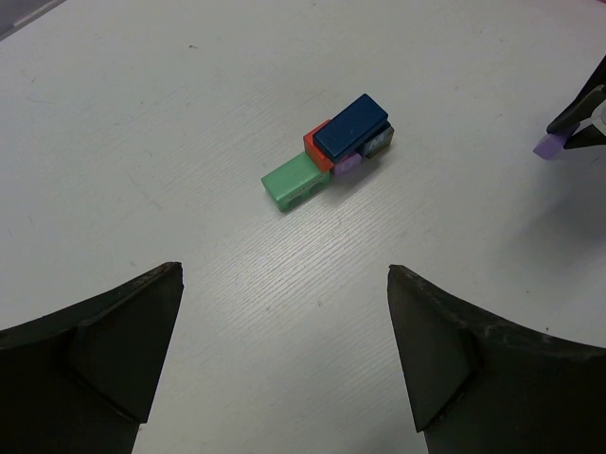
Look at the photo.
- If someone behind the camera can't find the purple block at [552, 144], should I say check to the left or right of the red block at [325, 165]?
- Right.
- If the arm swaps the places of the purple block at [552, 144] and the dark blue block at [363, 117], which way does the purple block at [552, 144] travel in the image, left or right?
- Left.
